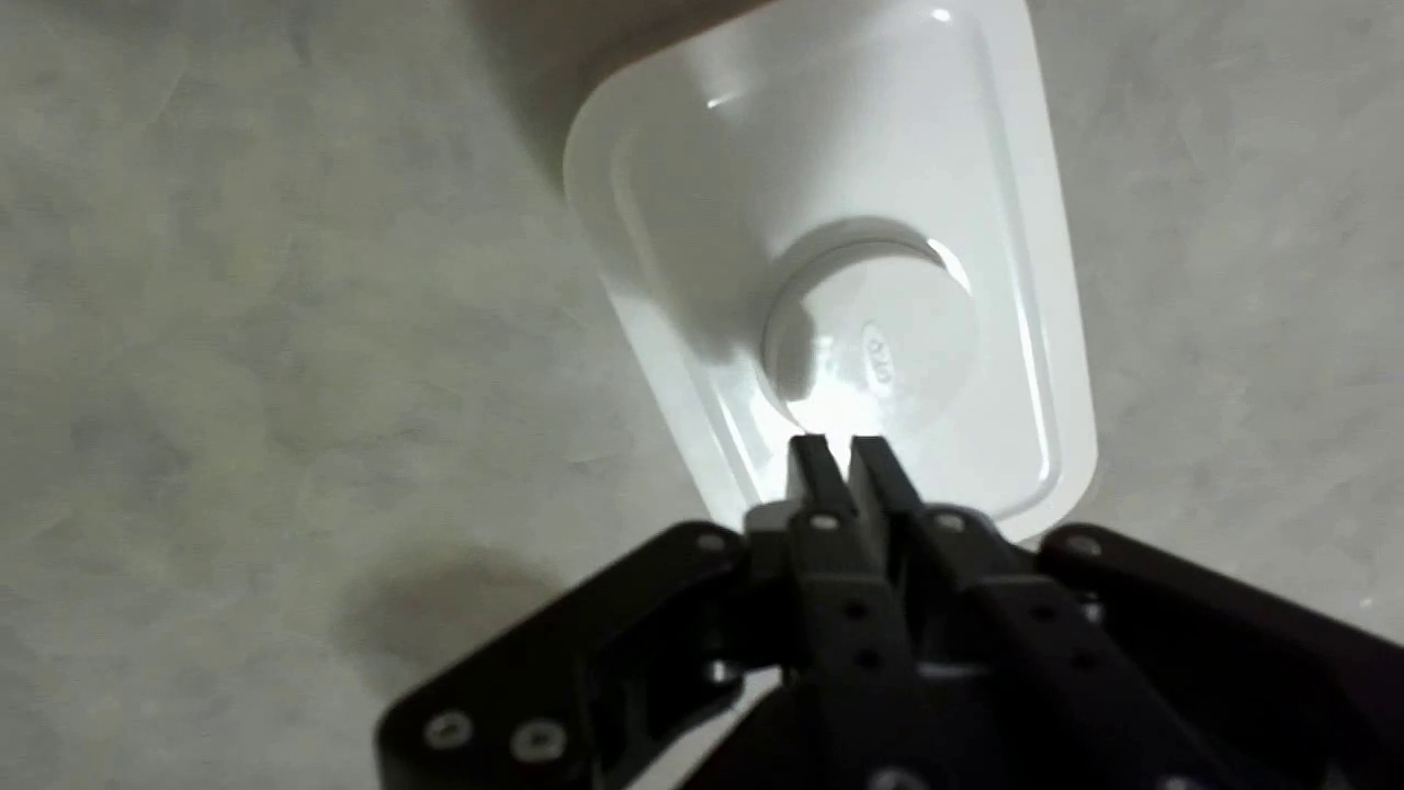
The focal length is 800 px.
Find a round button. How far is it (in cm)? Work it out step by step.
Position in the image: (870, 347)
Opposite edges: (765, 336), (977, 340)
Size in pixels = sqrt((977 - 765)^2 + (340 - 336)^2) = 212 px
True size: about 5.3 cm
Distance from the camera = focal length * true size / size in pixels = 800 * 5.3 / 212 = 20.0 cm
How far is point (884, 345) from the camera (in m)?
0.194
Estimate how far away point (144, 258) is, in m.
0.320
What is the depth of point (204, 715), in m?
0.430
